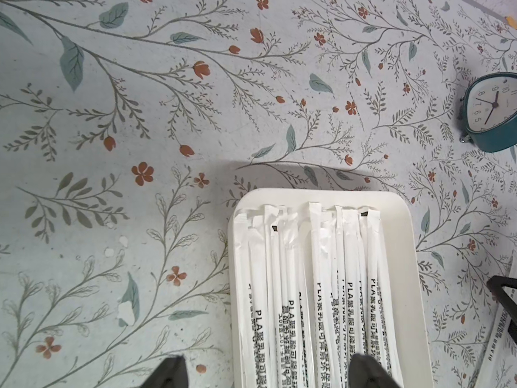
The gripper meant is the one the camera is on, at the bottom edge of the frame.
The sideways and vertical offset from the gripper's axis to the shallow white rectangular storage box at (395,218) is 118 millimeters to the right and 50 millimeters down.
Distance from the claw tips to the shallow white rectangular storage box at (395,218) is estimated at 231 millimeters.
